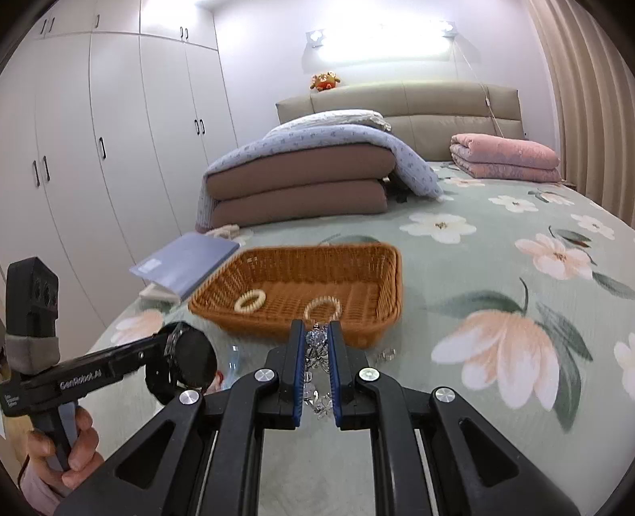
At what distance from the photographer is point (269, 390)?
0.241 ft

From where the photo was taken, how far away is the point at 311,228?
2.275 ft

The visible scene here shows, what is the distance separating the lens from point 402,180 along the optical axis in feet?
2.437

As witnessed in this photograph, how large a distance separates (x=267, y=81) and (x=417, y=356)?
7.333ft

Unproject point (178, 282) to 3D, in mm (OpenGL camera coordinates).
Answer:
(-306, -51, -480)

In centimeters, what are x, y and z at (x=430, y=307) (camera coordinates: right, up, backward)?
(16.1, -7.0, -32.0)

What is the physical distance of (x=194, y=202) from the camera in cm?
155.6

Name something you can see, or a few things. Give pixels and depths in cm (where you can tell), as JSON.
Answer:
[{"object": "clear crystal-bead bracelet", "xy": [316, 354]}, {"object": "woven wicker basket", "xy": [300, 294], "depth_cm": 39.1}]

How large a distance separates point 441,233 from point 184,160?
1638 mm

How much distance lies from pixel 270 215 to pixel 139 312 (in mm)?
495

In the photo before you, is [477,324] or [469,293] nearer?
[477,324]

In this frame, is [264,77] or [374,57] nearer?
[374,57]

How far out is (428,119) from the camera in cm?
139.0

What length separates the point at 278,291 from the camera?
0.410 metres

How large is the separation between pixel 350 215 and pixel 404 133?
115.3 cm

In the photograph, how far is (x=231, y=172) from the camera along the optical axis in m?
0.756

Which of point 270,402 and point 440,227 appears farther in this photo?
point 440,227

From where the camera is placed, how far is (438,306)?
31.9cm
